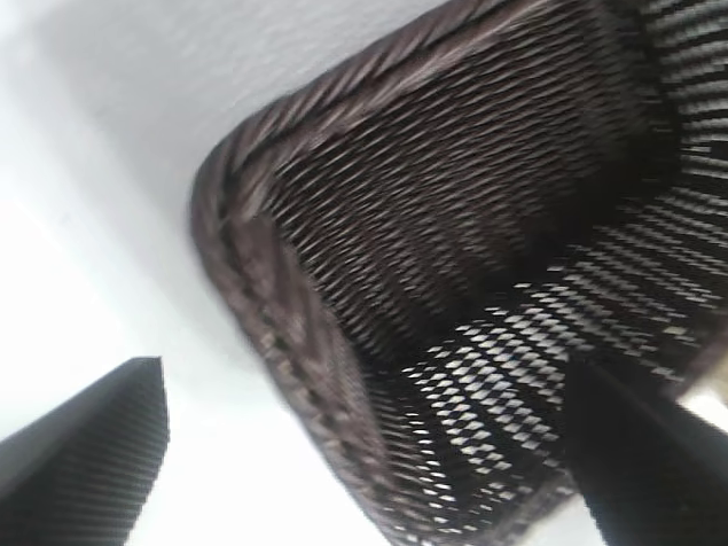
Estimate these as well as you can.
1. Compute the depth of pixel (x=483, y=299) in camera coordinates. (Unit: cm) No need to be exact. Don't use digits.
twenty-nine centimetres
2. Who's farther from the camera here, pixel (x=5, y=419) or pixel (x=594, y=399)?
pixel (x=5, y=419)
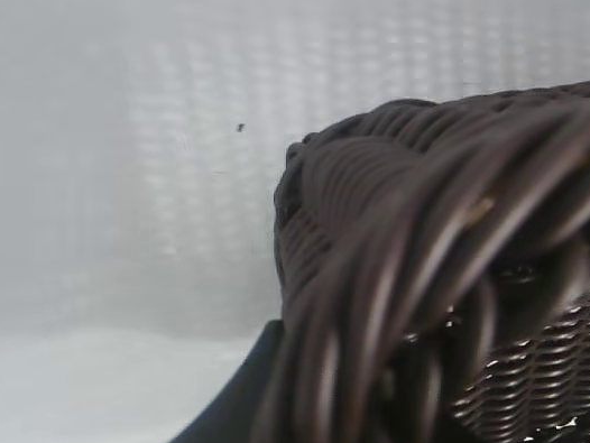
3. Compute the depth of pixel (x=89, y=328) in camera coordinates. (Unit: cm) No need to be exact. Don't use digits.
twenty-one centimetres
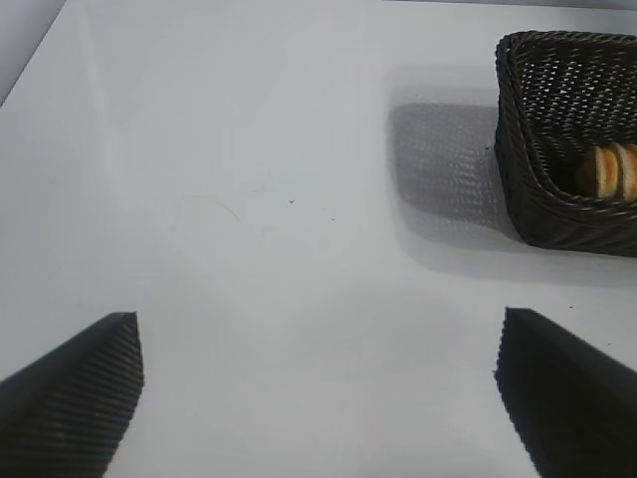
4. Compute the depth of pixel (x=90, y=175) in camera coordinates. (Unit: cm) No need to be exact. Don't use digits.
forty-seven centimetres
